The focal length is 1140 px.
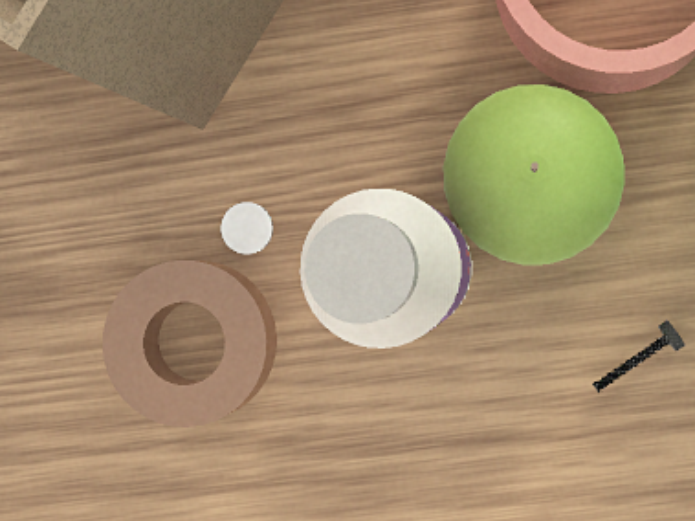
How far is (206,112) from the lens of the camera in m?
0.456

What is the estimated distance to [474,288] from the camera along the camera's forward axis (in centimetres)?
44.8

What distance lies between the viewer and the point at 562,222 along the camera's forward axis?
38.8 cm

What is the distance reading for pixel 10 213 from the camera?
47.6 centimetres

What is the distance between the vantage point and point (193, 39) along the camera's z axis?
0.398 metres

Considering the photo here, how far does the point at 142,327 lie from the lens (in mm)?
448

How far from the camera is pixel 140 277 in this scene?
44.8 cm
